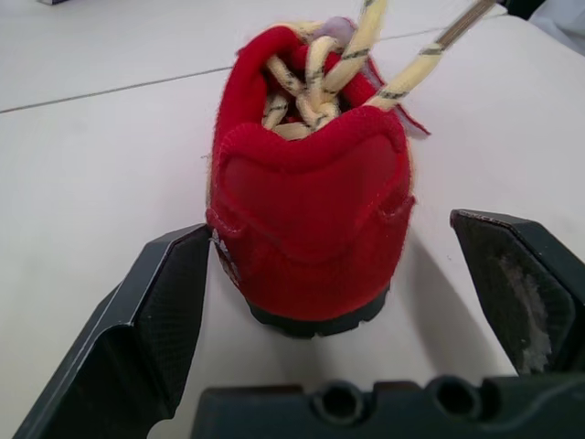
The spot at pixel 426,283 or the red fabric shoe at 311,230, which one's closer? red fabric shoe at 311,230
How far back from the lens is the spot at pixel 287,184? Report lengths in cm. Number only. 7.5
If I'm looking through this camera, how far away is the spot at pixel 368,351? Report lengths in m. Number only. 0.100
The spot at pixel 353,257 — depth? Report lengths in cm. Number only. 8.6
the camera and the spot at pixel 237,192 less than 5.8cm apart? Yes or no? no
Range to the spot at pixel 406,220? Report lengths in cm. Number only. 9.6
